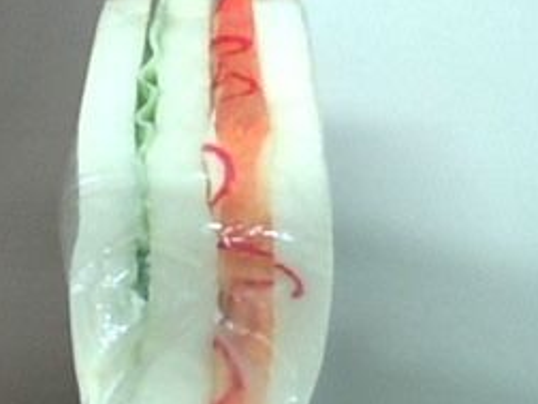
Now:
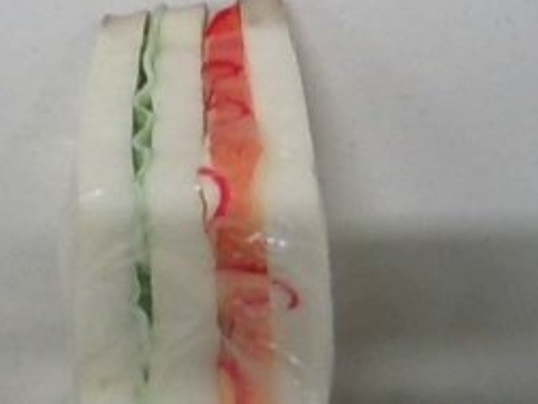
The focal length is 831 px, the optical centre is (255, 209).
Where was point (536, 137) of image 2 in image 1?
out of view
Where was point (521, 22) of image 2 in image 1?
out of view
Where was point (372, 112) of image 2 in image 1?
out of view
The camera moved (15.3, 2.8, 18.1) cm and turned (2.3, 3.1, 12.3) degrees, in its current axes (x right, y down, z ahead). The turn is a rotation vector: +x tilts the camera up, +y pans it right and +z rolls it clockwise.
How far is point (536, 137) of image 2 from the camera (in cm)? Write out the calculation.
Match in image 1: out of view, so can't triangulate
Depth: about 21.9 cm
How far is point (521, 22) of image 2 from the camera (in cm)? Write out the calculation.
Match in image 1: out of view, so can't triangulate
Depth: about 21.4 cm
